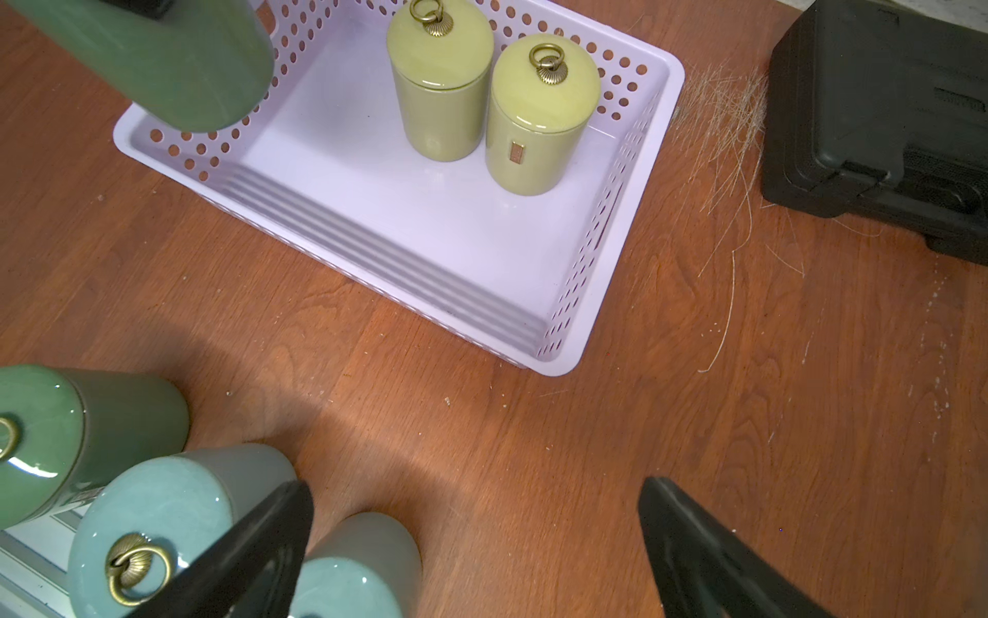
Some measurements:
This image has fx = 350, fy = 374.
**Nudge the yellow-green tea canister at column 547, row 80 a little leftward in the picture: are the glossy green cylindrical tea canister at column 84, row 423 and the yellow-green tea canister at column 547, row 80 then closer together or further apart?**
closer together

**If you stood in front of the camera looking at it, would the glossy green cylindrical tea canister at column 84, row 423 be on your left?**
no

